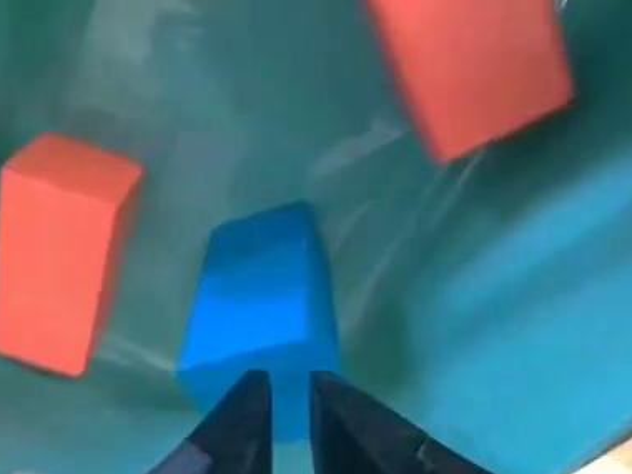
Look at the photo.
Query: Tell me whether the jaws would still fall short of the blue block at pixel <260, 308> once pushed 3 cm along their axis. Answer yes or no.
Result: no
Query: Sideways, where's the blue block at pixel <260, 308> compared to the fingertips? Reply in plain English.
Result: It's 0.7 cm left.
Query: Which way in the onboard image, up or down, gets the tool pointing at the blue block at pixel <260, 308>? Reply in plain English.
Result: Up in the wrist-cam view.
